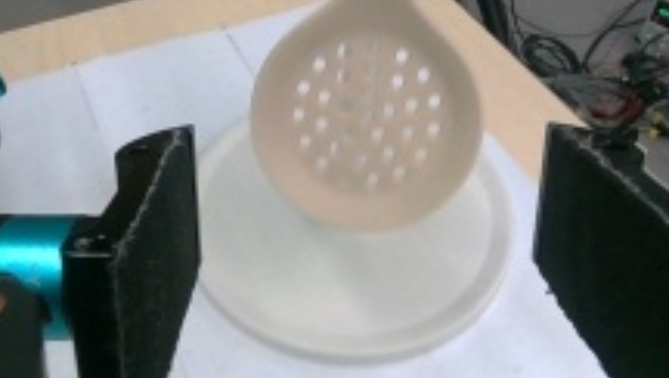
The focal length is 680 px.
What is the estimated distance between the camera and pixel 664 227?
0.076m

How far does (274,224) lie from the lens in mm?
418

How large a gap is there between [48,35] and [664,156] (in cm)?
121.3

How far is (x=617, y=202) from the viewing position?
0.279 feet

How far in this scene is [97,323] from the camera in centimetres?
7.0

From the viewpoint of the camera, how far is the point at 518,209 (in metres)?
0.445

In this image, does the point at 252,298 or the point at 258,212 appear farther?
the point at 258,212

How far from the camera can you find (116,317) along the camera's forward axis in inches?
2.76

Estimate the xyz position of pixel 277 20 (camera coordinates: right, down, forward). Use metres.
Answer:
(-0.050, -0.146, 0.571)

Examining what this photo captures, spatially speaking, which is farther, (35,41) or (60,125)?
(35,41)

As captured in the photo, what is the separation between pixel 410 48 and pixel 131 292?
9.16 inches

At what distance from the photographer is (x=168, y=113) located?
0.493 m

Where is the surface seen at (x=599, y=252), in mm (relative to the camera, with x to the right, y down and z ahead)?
(34, 8, 90)

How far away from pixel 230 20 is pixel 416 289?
0.325 metres

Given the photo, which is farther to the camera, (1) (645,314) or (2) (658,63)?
(2) (658,63)

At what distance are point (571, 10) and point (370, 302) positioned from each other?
1.527m

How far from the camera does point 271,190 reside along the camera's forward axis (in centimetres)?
43.5

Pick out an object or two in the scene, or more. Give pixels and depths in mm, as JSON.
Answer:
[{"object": "cream perforated plastic skimmer spoon", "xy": [367, 113], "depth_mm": 302}]
